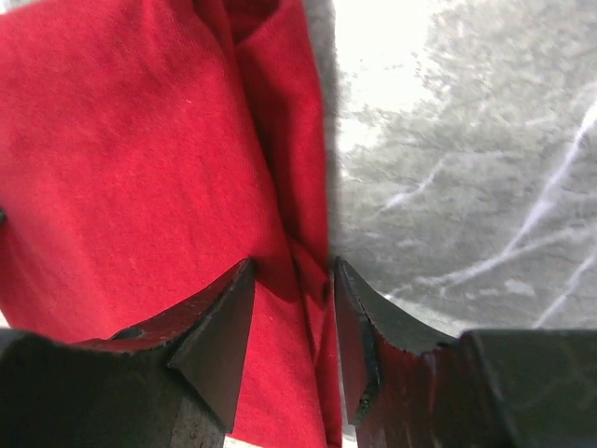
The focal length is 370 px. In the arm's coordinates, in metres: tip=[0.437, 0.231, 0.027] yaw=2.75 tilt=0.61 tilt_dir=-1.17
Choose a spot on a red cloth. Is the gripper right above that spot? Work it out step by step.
Red cloth: at (162, 154)
Where the gripper would land: (292, 267)
Gap right in the image ≈ -0.052 m
Gap up in the image ≈ 0.042 m
Image right, in the arm's axes = (cos(yaw), sin(yaw)) = (cos(2.75), sin(2.75)) = (-0.924, 0.382)
Image up, in the arm's axes = (-sin(yaw), cos(yaw)) = (-0.382, -0.924)
Move = gap right * image right + gap up * image up = -0.052 * (-0.924, 0.382) + 0.042 * (-0.382, -0.924) = (0.032, -0.059) m
Target = tip + move = (0.437, 0.231) + (0.032, -0.059) = (0.469, 0.172) m
Distance to move = sqrt(0.032^2 + (-0.059)^2) = 0.067 m
Lined up (within 0.02 m)? 0.067 >= 0.02, so no
